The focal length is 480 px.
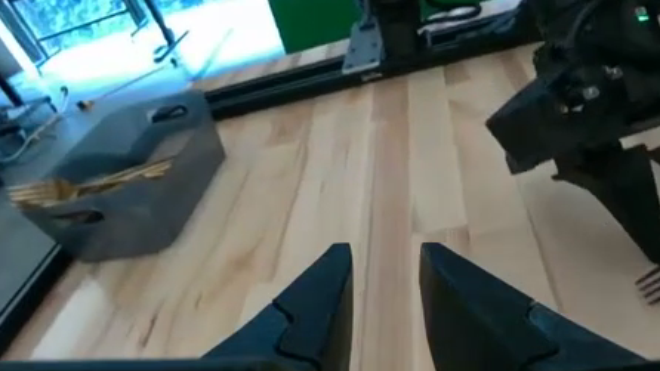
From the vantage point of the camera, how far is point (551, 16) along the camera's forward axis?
265mm

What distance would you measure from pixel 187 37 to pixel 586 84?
417.9 cm

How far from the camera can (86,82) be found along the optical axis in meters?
4.031

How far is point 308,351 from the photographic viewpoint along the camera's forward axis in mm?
61

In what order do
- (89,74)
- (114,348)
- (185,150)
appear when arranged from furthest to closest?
(89,74)
(185,150)
(114,348)

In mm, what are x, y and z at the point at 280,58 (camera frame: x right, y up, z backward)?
(-81, 208, -784)

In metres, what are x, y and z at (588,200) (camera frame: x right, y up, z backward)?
(0.187, -0.011, -0.341)

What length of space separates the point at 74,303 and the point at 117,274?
0.143 feet

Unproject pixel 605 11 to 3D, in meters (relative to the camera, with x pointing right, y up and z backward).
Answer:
(0.145, 0.092, -0.246)

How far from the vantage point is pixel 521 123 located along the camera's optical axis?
24.6cm

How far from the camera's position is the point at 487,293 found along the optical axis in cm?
7.8

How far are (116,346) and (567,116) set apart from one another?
360 millimetres

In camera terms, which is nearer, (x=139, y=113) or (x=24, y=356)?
(x=24, y=356)

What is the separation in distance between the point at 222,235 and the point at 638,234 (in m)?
0.334

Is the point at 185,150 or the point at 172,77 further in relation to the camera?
the point at 172,77

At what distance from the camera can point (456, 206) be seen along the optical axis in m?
0.381

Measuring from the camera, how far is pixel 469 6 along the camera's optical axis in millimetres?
643

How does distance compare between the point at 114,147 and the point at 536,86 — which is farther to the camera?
the point at 114,147

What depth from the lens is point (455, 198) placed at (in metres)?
0.390

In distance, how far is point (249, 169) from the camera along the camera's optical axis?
538 millimetres

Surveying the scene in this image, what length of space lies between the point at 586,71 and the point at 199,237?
359 mm

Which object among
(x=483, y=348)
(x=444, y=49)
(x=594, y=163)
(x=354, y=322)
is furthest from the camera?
(x=444, y=49)

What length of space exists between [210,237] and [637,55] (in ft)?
1.201
